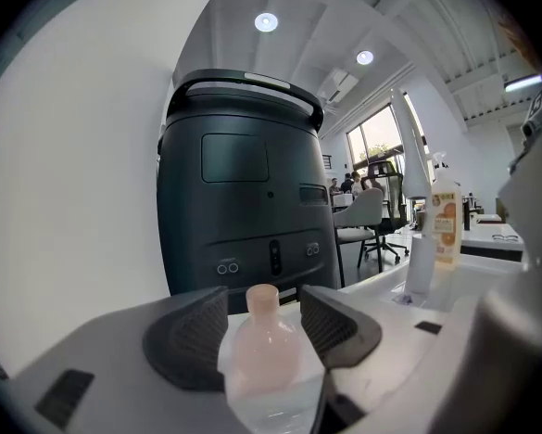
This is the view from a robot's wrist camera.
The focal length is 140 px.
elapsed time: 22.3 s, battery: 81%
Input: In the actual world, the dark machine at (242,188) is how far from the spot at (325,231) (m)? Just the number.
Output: 0.278
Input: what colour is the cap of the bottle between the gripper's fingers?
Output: the cap is a pale pinkish-orange.
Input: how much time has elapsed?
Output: 22.3 seconds have elapsed.
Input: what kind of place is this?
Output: a bright indoor office or workspace
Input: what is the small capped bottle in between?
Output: the two dark ridged gripper fingers
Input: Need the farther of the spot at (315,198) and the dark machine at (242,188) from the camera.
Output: spot at (315,198)
